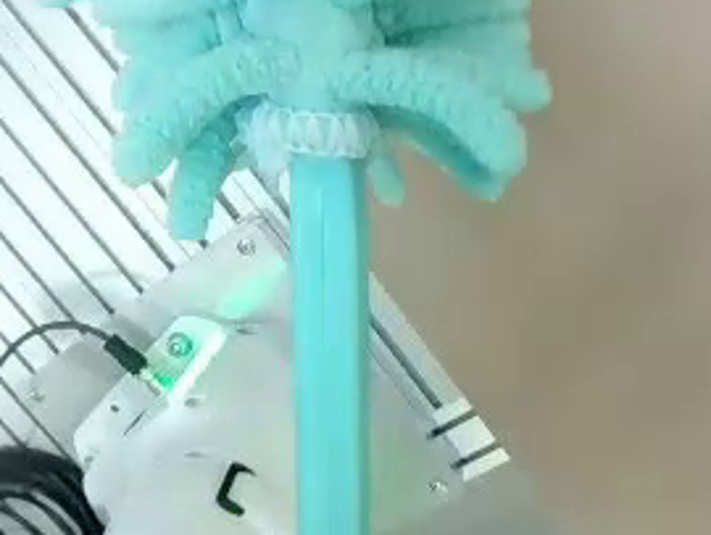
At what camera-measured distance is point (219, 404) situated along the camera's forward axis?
0.533m

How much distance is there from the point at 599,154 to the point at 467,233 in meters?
0.069

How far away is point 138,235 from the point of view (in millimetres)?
609

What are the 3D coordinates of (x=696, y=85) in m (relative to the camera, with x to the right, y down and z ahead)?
(0.144, -0.077, 0.380)

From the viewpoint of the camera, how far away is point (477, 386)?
1.485ft

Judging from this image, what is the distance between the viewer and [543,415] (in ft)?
1.492

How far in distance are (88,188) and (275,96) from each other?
519mm

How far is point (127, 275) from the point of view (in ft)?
2.036

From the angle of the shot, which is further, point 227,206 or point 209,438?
point 227,206

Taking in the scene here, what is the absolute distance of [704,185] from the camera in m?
0.396

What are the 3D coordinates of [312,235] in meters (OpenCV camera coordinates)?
(-0.005, -0.004, 0.113)

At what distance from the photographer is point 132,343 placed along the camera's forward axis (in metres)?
0.631

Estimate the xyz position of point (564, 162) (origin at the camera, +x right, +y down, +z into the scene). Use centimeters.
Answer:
(9.1, -4.6, 40.3)

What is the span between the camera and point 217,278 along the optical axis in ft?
1.980

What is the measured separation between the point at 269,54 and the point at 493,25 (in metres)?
0.030

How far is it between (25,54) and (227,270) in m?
0.191

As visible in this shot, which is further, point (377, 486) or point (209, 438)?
point (377, 486)

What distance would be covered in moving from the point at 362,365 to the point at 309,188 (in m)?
0.023

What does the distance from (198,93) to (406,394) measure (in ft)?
1.710

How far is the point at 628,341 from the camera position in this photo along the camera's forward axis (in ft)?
1.416

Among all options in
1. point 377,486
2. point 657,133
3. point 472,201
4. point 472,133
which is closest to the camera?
point 472,133

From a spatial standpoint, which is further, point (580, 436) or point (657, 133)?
point (580, 436)

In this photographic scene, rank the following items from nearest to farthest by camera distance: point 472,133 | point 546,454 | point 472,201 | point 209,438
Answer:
point 472,133 → point 472,201 → point 546,454 → point 209,438
